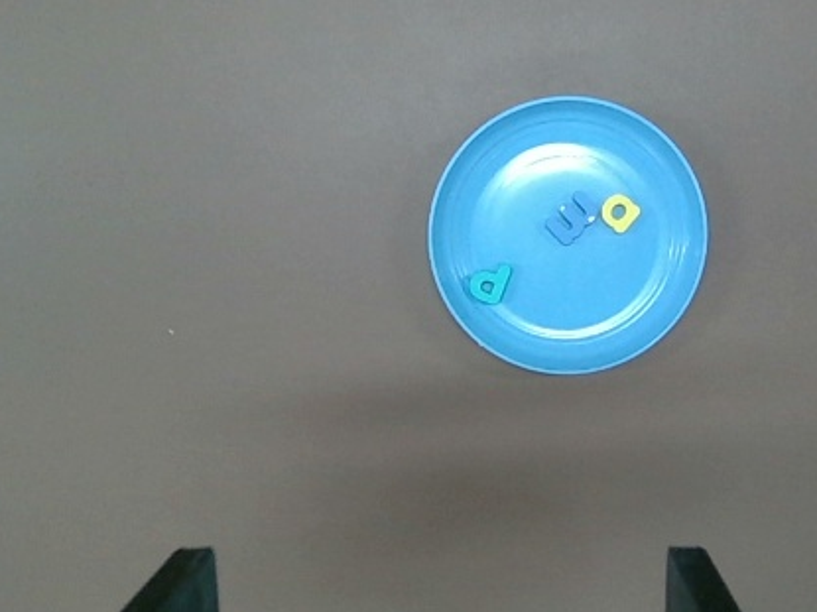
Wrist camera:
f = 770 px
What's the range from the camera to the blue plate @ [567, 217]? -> about 55.4 centimeters
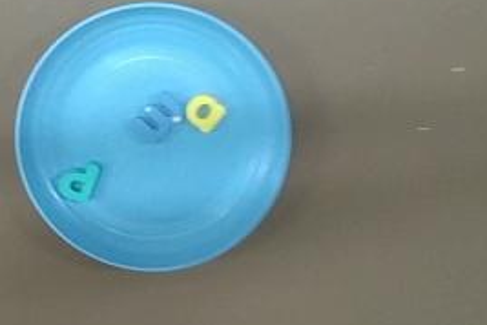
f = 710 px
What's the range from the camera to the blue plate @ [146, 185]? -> about 53.3 centimeters
